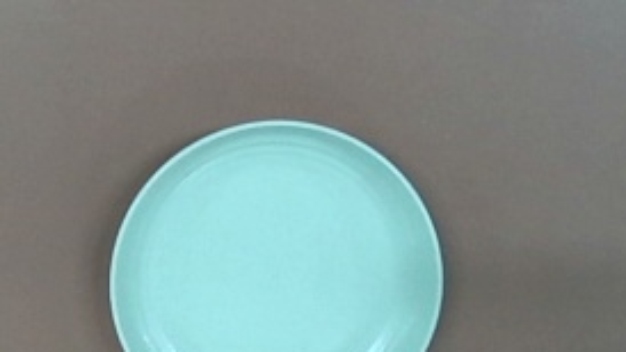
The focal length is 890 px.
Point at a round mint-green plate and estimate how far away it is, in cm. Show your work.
Location: (277, 259)
Edge pixels: (110, 282), (442, 282)
Size in the image = 442 − 110 = 332 px
Actual size ≈ 19.7 cm
Depth = focal length × actual size / size in the image = 890 × 19.7 / 332 = 52.8 cm
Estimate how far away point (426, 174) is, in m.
0.539
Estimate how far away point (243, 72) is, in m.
0.530
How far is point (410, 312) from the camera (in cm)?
53.7
